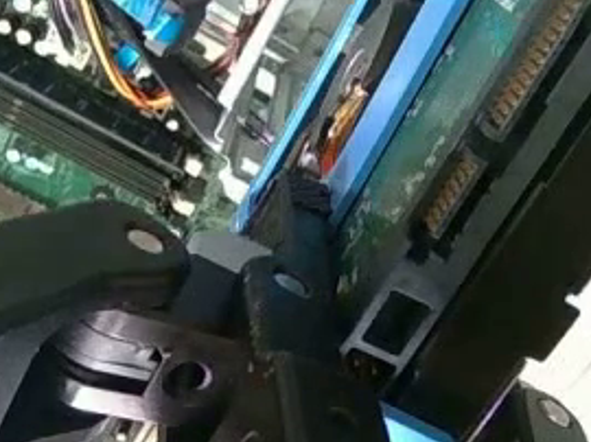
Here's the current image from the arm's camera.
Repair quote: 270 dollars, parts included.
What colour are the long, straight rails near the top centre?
They are blue.
In this picture, how far from the camera is the point at x=145, y=88 in meters?
0.370
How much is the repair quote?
270 dollars
How do the point at x=158, y=36 and the point @ x=487, y=38 compare, which is closer to the camera?
point @ x=487, y=38
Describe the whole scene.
A black gripper reaches into what looks like the inside of an open computer. Green circuit boards, dark slots and coloured wires are visible around it. Long strips run diagonally across the view, beside a board with gold-coloured contacts.
How far does the point at x=33, y=200 lie from the point of view of this shot in meters?
0.427
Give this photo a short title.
Gripper inside an open computer
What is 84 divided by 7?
84 divided by 7 is 12.
At what distance from the camera does the point at x=158, y=99 appear in meters?
0.369
